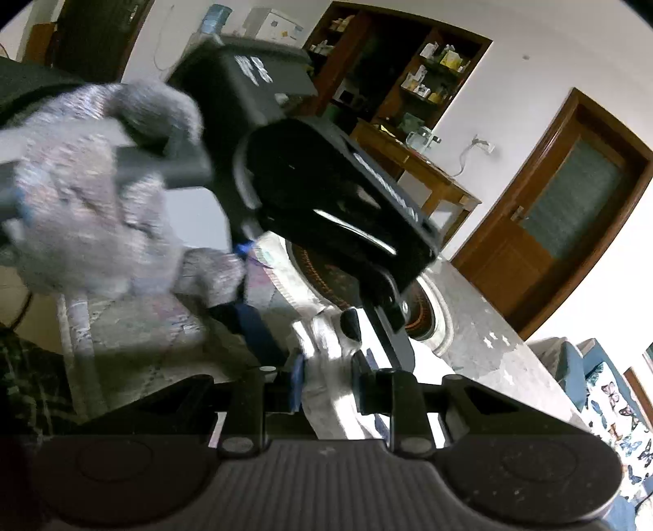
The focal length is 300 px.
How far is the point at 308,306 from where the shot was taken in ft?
0.913

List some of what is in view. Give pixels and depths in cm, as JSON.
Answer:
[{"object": "wooden door", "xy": [571, 221], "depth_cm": 172.7}]

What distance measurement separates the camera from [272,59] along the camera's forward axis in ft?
0.416

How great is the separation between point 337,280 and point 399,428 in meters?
0.276

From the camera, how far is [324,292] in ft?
1.008

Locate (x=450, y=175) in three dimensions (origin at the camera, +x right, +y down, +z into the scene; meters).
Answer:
(0.983, -0.854, 2.136)

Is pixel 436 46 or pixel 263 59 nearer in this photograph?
pixel 263 59

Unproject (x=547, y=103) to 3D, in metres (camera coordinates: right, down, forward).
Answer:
(1.645, -1.330, 1.491)

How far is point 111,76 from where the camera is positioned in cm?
205.2

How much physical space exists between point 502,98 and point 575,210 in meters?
1.030

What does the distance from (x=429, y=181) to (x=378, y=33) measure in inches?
112.51

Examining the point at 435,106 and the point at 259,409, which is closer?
the point at 259,409

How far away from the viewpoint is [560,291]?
1.652 meters

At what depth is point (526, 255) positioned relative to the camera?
199.7cm

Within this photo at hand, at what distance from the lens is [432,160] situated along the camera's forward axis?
222.0 centimetres

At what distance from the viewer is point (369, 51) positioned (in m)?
2.993

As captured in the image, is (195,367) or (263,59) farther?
(195,367)

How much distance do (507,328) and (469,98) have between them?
223.8 cm
